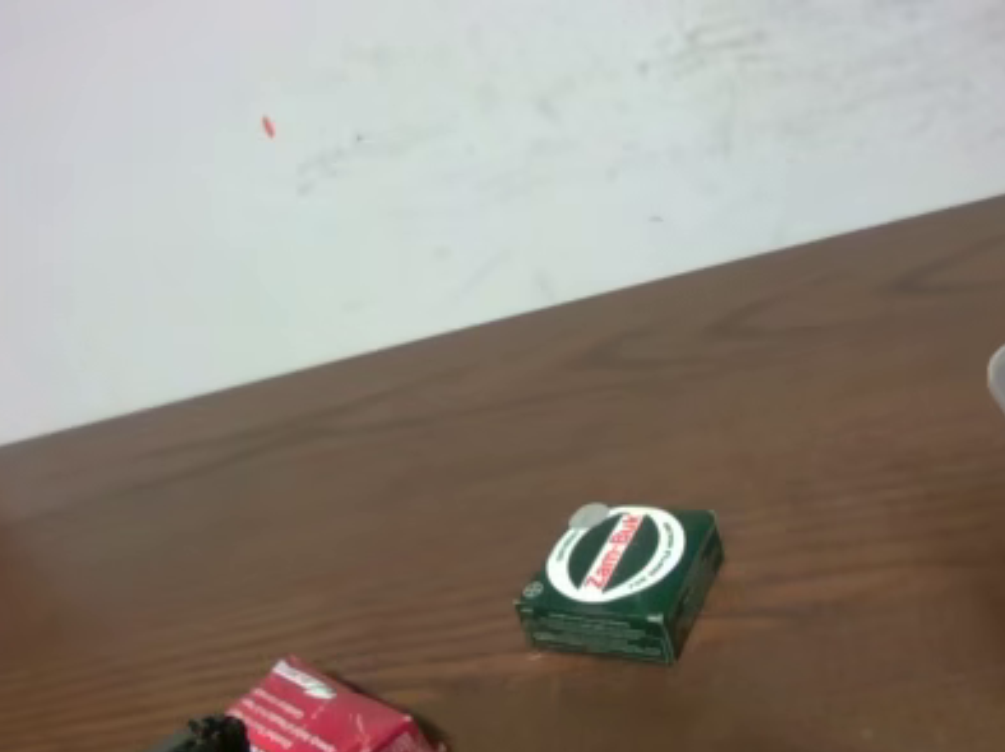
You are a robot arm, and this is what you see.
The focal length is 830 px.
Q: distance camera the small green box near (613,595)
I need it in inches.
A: The camera is 12.2 in from the small green box near (613,595).
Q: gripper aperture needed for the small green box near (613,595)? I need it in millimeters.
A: Somewhere near 65 mm.
